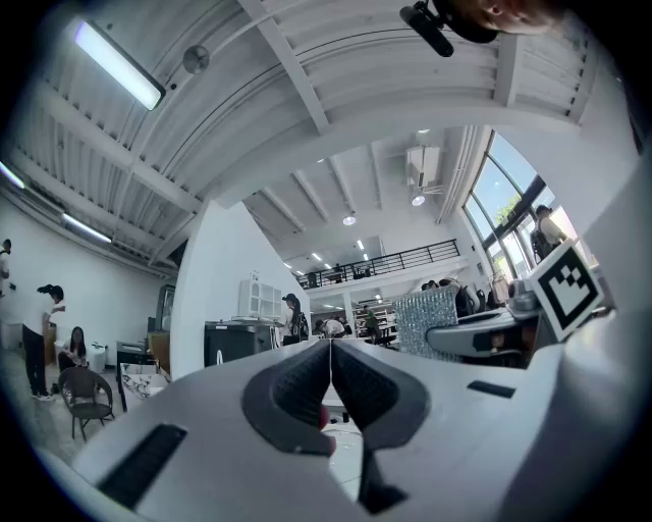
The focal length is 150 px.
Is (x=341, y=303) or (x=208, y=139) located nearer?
(x=208, y=139)

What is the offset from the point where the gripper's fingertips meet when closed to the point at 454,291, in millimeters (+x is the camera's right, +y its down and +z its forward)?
(145, -18, 39)

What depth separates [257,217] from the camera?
5.813 meters

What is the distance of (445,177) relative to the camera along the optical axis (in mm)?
3754

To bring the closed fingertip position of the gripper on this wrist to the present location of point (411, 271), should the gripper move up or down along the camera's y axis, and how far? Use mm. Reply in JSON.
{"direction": "down", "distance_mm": 334}

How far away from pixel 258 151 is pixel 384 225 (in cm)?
558.8

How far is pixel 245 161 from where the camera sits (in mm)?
1391

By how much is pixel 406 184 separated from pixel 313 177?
3.349 metres

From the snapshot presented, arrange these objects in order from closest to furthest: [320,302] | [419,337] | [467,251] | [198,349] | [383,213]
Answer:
[419,337]
[198,349]
[467,251]
[383,213]
[320,302]

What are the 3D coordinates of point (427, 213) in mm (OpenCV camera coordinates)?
(4193, -1987, 5530)

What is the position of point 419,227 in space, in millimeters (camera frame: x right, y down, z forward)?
(3751, -1355, 5557)

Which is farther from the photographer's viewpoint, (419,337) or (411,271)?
(411,271)

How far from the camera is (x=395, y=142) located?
3.547 m

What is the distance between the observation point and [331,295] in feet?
21.229

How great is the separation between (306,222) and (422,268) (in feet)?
17.244

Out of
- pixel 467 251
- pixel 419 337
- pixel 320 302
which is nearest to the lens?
pixel 419 337

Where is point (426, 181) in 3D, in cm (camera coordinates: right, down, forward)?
(324.4, -258.2, 412.2)

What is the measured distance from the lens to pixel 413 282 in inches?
216.57

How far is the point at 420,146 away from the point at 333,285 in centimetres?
585.1

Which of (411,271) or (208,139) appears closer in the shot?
(208,139)

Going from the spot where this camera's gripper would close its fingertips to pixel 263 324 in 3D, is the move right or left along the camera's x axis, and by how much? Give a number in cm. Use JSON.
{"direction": "left", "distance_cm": 61.2}

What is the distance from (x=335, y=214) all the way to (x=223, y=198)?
18.146 ft

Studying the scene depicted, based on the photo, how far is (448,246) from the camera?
15.862 feet

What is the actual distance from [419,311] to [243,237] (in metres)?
3.487

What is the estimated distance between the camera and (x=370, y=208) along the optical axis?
6.193m

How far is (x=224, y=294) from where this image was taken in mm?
2295

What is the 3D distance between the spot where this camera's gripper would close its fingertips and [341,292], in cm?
634.5
